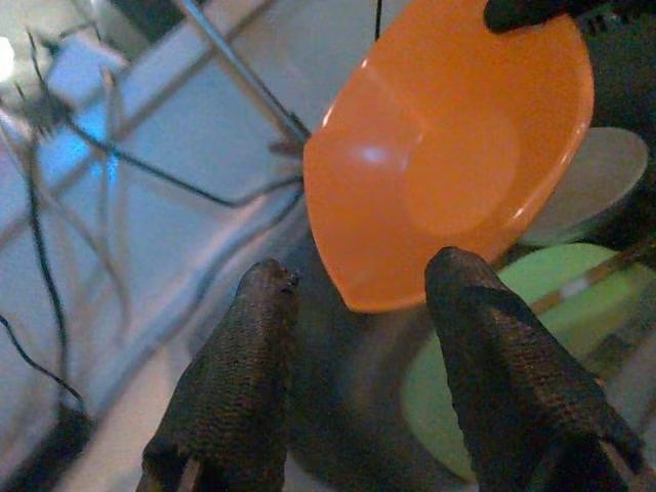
Where along the depth axis is the surface at (447, 286), counting from the camera? 8.8cm.
Order the surface at (182, 384) and the surface at (345, 193) by distance to the camera: which is closest? The surface at (182, 384).
What distance is there between the surface at (182, 384) and the surface at (77, 158)? 45.3cm.
How far are the surface at (22, 164) and the surface at (174, 27) from each other? 21.4cm.
How far does the surface at (174, 27) lie from the point of view of this shot? 45.2cm.
how far is the surface at (447, 286) from the surface at (345, 193) in real life 23.4cm.
